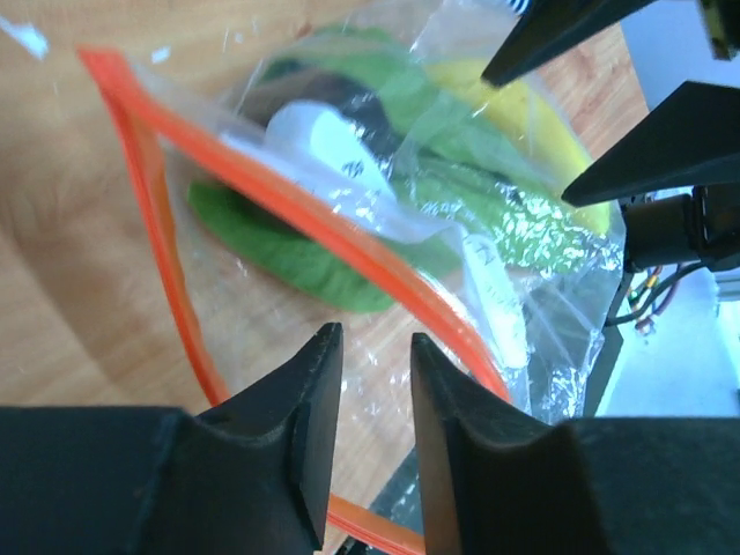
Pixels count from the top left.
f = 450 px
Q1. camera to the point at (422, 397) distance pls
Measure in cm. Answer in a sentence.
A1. The point at (422, 397) has a depth from the camera of 10.1 centimetres.

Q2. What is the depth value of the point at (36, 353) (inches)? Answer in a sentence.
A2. The point at (36, 353) lies at roughly 5.3 inches from the camera.

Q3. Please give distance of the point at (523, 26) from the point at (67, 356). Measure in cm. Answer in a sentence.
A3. Measured in 3D, the distance from the point at (523, 26) to the point at (67, 356) is 19.5 centimetres.

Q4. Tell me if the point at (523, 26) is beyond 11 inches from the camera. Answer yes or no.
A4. No.

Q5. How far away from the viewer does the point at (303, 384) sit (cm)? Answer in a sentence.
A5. From where the picture was taken, the point at (303, 384) is about 9.4 centimetres away.

